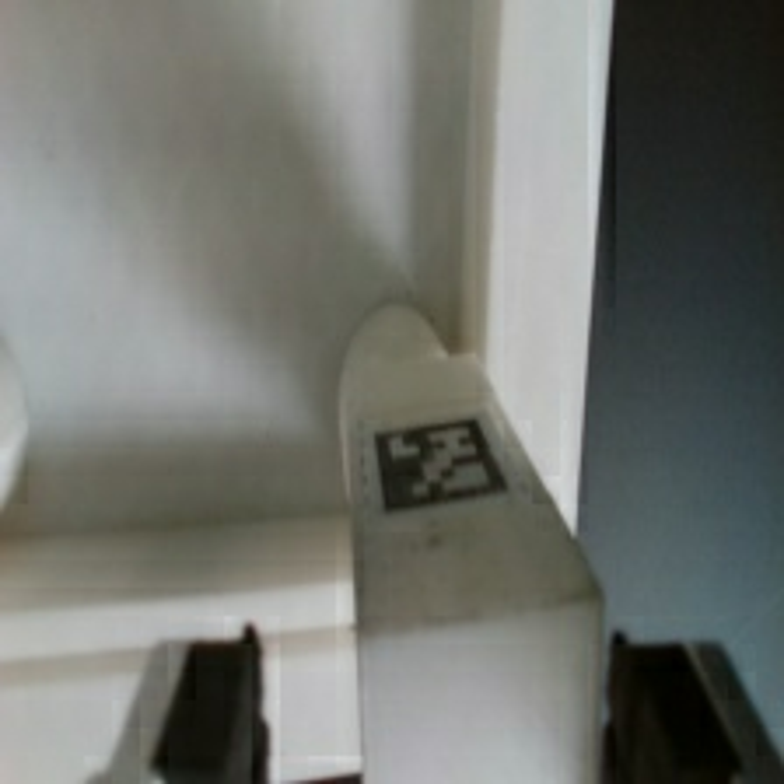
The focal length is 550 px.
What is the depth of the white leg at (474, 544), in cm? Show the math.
Actual size ≈ 3.0 cm
Edge pixels: (355, 553), (572, 538)
Size in the image = √((572 - 355)² + (553 - 538)²) = 218 px
Depth = focal length · actual size / size in the image = 550 · 3.0 / 218 = 7.6 cm
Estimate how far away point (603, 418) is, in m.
0.17
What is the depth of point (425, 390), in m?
0.12
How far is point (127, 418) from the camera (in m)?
0.15
